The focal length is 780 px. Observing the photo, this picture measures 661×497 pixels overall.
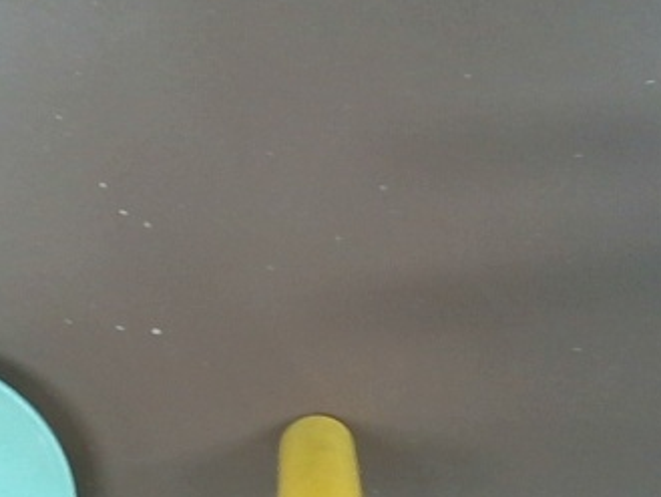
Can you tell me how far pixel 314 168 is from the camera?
0.457m

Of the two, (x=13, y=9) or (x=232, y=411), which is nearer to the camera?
(x=13, y=9)

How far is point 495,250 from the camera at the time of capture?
47.4 centimetres

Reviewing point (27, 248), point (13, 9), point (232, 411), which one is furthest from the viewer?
point (232, 411)

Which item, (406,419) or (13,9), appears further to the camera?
(406,419)

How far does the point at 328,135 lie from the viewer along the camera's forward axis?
17.84 inches

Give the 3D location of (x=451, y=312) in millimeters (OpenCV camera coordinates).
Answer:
(72, 39, 482)

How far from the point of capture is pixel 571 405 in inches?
19.72

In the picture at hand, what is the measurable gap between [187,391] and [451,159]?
21.6 centimetres

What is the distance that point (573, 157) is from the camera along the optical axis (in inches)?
18.26

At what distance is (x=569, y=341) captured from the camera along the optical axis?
0.491 metres

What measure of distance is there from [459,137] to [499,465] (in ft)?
0.697

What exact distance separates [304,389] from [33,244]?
0.625ft

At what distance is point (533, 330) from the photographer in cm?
48.8

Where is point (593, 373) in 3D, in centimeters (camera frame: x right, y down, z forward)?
(16.2, 7.7, 49.6)

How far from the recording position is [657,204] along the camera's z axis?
473mm

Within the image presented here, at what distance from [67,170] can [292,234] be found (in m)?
0.139

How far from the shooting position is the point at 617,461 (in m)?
0.512

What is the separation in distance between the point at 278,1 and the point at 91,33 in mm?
108

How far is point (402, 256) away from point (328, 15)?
0.146m

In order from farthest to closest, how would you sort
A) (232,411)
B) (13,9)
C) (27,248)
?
(232,411) → (27,248) → (13,9)

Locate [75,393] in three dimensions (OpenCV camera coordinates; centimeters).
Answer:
(-16.4, 9.3, 48.5)

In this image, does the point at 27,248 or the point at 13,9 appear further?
the point at 27,248
